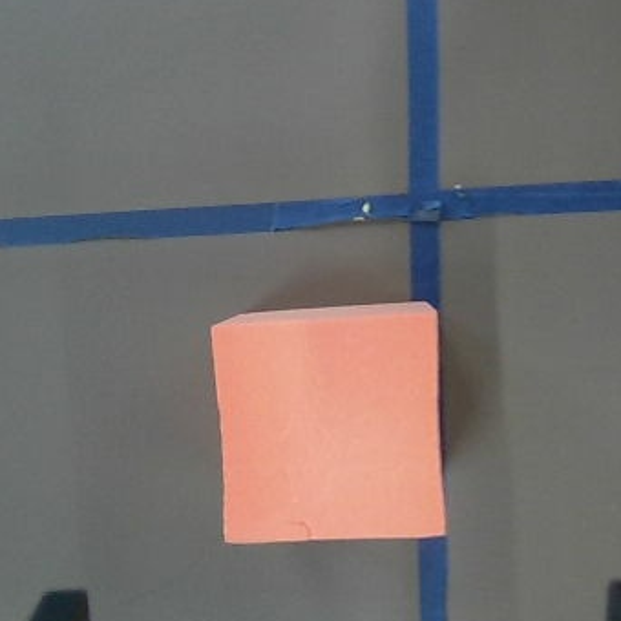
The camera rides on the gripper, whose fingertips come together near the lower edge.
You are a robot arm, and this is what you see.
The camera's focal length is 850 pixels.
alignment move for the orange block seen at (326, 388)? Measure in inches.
left: 0.0 inches and up: 1.1 inches
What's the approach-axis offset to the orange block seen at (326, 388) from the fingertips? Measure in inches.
approx. 2.7 inches
